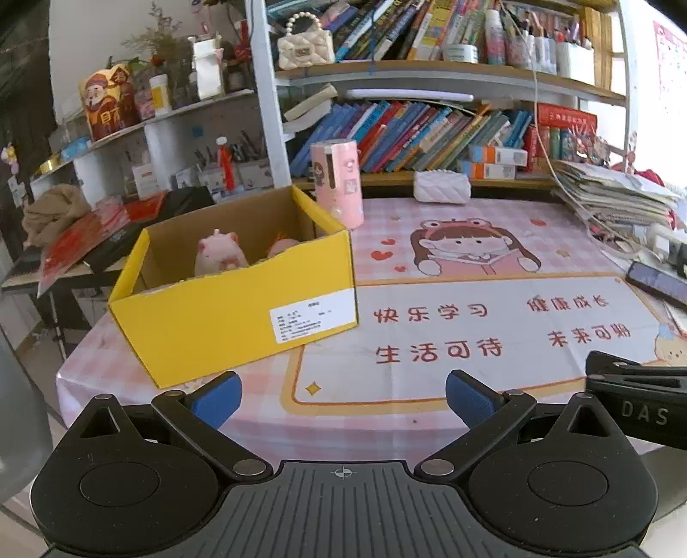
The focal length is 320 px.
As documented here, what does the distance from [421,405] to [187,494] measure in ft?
0.80

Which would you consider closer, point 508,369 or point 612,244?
point 508,369

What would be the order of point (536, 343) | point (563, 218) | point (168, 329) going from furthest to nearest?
point (563, 218)
point (536, 343)
point (168, 329)

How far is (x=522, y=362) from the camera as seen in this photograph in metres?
0.29

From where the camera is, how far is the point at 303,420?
0.863 feet

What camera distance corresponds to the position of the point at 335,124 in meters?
0.72

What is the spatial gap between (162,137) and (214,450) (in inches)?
40.83

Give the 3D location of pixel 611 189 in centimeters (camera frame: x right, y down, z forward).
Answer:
(53.9, -21.5, 45.7)

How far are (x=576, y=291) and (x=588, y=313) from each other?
2.05 inches

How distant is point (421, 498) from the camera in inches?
1.99

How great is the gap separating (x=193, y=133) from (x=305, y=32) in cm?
58.8

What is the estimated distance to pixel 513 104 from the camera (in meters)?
0.68

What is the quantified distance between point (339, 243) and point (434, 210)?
41.4cm

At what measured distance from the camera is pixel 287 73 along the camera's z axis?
58.9 centimetres

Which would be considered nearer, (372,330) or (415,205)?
(372,330)

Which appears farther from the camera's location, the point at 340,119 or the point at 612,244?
the point at 340,119

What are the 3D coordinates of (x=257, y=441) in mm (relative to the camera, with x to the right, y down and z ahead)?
(-83, 137, 275)

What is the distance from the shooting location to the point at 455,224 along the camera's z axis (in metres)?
0.57

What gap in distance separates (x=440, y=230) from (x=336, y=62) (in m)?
0.46

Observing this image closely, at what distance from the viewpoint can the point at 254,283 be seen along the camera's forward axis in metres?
0.28

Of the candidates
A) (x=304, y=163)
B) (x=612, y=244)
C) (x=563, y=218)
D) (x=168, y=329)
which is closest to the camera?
(x=168, y=329)

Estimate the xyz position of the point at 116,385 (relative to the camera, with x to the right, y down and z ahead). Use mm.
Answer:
(-276, 107, 305)

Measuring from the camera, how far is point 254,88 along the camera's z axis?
597 mm
